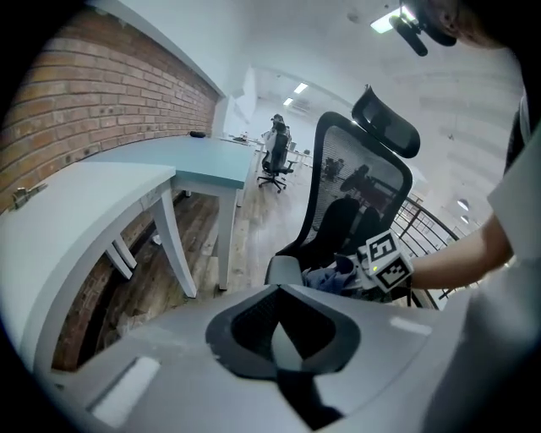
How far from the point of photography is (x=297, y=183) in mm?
3449

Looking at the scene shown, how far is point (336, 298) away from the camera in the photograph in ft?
0.251

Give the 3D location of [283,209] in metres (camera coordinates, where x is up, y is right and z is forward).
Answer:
(0.202, 0.127, 1.966)

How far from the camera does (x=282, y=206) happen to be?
6.604 feet

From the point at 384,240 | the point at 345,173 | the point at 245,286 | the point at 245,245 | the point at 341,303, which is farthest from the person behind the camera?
the point at 245,245

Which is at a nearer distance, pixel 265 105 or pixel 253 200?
pixel 253 200

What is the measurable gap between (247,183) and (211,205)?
3.597ft

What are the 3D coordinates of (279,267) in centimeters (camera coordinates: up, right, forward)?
(-10.2, 0.9, 27.7)

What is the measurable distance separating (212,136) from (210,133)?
9.8cm

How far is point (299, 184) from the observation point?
3387 mm

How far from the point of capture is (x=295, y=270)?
28.4 centimetres

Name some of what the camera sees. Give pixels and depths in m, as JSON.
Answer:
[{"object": "cloth", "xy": [325, 275], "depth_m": 0.256}, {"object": "armrest", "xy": [283, 271], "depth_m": 0.269}]

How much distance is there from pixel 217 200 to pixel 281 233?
968 mm

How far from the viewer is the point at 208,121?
147.9 cm

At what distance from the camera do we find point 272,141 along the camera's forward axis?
186.3 cm

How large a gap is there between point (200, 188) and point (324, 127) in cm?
41.9

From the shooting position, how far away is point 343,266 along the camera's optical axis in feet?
0.832

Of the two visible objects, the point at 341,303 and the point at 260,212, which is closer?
the point at 341,303
